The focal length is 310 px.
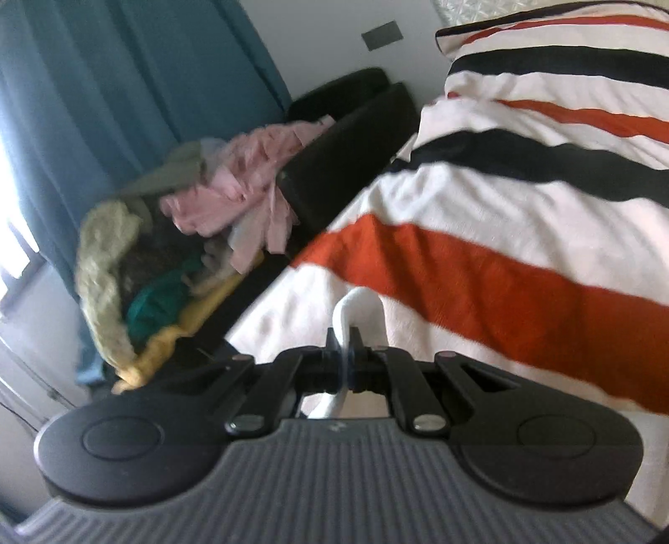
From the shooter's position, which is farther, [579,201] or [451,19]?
[451,19]

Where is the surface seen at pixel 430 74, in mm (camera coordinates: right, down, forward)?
(350, -731, 1011)

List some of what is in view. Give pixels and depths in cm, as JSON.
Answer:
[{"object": "black bin", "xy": [343, 159], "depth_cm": 91.4}, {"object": "striped bedspread", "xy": [501, 234], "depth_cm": 25.6}]

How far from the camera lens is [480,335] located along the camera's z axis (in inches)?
7.99

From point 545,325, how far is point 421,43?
1.150 m

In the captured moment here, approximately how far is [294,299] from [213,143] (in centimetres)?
118.0

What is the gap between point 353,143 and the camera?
93.6 cm

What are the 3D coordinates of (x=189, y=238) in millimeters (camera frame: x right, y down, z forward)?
(-474, -78, 898)

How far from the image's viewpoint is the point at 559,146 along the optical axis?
0.283m

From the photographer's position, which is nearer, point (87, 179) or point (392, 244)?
point (392, 244)

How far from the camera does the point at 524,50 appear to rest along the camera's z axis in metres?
0.451

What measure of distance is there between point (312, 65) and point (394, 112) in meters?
0.572

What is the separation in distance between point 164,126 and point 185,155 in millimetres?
264

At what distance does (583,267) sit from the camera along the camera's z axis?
0.192m

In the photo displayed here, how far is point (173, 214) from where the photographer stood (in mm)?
885

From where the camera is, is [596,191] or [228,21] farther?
[228,21]

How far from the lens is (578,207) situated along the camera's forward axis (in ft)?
0.747

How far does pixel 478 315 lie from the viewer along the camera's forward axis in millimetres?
215
